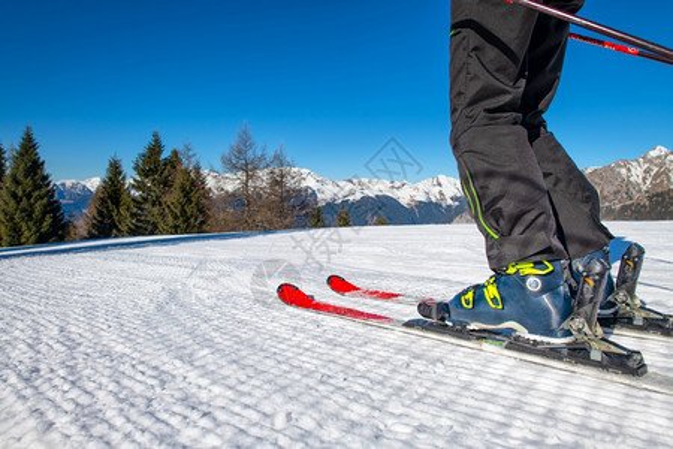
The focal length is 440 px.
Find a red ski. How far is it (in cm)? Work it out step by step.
Location: (325, 307)
Opposite edges: (278, 292), (391, 324)
Apparent span = √((391 − 278)² + (324 − 292)²) = 117 px
Real span ≈ 33.0 cm
Depth = focal length × real span / apparent span = 440 × 33.0 / 117 = 124.1 cm
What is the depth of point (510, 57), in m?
1.076
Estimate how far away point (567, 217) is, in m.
1.162
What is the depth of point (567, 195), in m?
1.169
